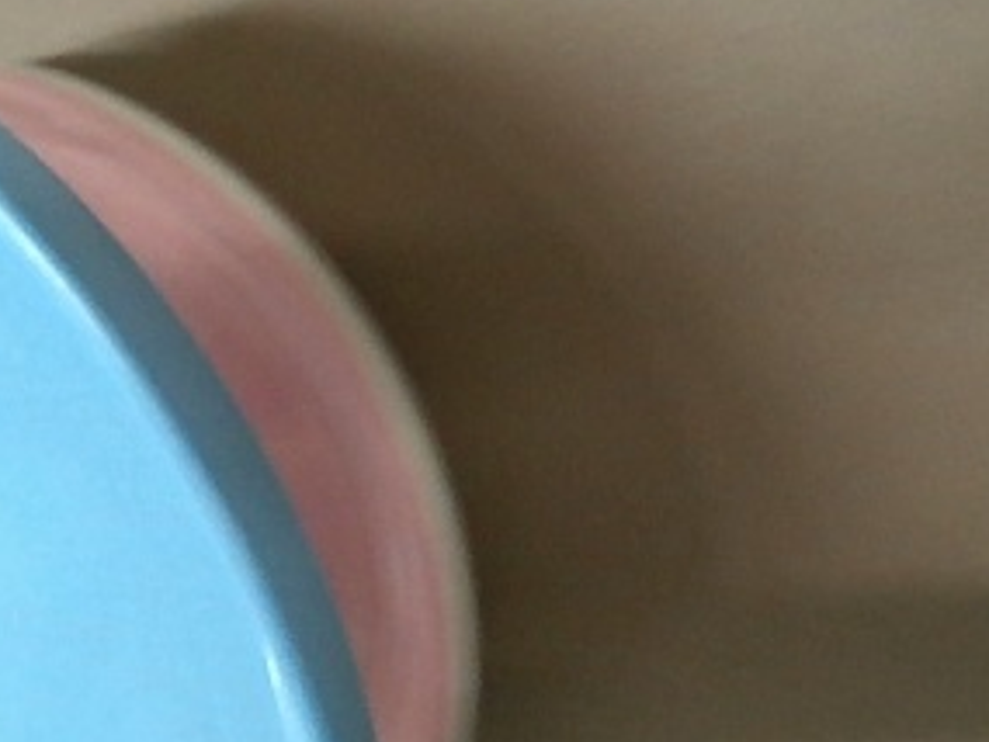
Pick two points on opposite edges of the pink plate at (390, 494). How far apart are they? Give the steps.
True size ≈ 13.5 cm
Opposite edges: (89, 85), (470, 718)
Apparent size = √((470 - 89)² + (718 - 85)²) = 739 px
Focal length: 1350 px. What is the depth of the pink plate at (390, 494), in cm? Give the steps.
Depth = focal length · true size / apparent size = 1350 · 13.5 / 739 = 24.7 cm
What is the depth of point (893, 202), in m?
0.203
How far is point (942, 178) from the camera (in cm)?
20.0
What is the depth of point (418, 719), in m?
0.238
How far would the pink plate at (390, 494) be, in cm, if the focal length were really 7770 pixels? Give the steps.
Depth = focal length · true size / apparent size = 7770 · 13.5 / 739 = 141.9 cm
